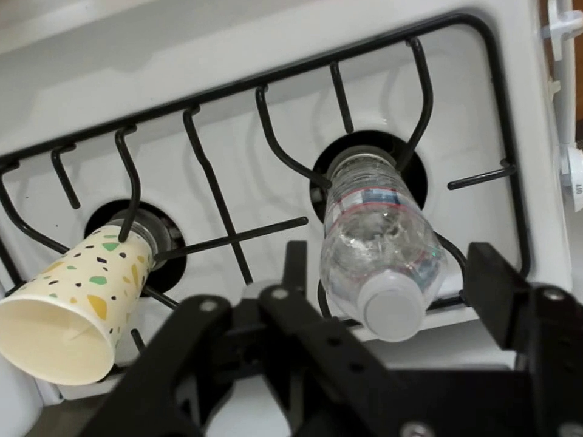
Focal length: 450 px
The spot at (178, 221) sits 0.411 meters from the camera.
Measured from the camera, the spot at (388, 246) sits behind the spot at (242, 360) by 0.093 meters.
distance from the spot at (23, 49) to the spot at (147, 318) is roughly 0.256 meters
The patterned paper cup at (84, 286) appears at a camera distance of 0.316 meters.
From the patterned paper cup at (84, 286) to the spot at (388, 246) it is 0.221 meters.
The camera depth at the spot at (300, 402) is 0.103 meters.
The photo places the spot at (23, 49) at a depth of 0.361 meters.
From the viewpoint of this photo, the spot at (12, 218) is 0.396 meters away.
